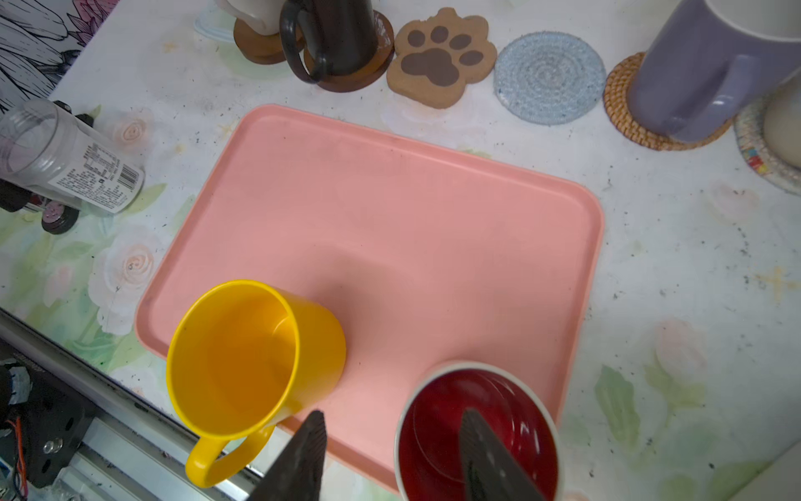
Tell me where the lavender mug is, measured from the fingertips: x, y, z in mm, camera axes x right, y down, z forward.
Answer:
(215, -177, 88)
